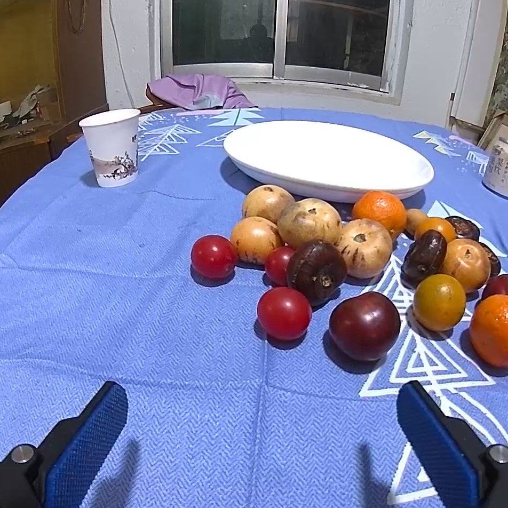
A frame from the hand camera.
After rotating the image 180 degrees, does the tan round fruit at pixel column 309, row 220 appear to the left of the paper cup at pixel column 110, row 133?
Yes
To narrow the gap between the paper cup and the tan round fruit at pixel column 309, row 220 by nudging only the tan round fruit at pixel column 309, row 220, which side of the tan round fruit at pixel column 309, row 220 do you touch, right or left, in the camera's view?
Right
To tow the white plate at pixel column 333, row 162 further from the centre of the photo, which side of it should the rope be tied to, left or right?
Right
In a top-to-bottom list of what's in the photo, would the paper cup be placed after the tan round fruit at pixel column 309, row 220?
No
